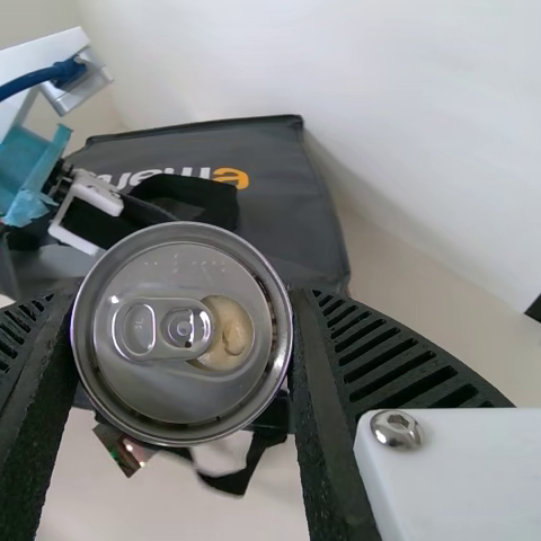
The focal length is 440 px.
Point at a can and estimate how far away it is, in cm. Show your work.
Position in the image: (182, 326)
Opposite edges: (156, 225), (209, 439)
Span in pixels = √((209 - 156)² + (439 - 225)²) = 220 px
Actual span ≈ 5.3 cm
Depth = focal length · actual span / span in pixels = 440 · 5.3 / 220 = 10.6 cm
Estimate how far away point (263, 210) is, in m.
0.364
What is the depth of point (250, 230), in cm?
33.7
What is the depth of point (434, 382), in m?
0.080
